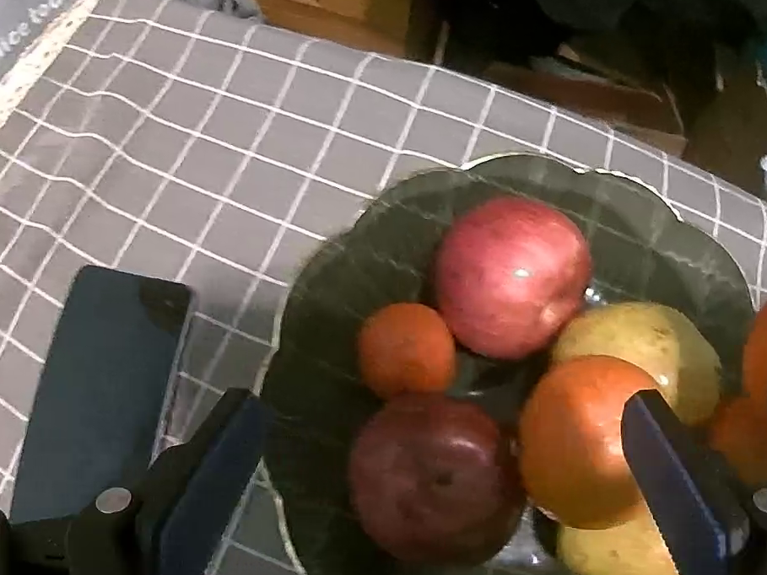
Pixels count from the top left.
### Camera's view: is rightward or leftward the way to push the dark phone so it ends up touching the red apple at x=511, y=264?
Rightward

### Which direction of camera yaw, left or right, would bring the red apple closer to the middle of the image?
Right

### In photo terms, if a rope tied to the dark phone is pulled leftwards, does the dark phone move away from the centre or toward the centre?
Away from the centre

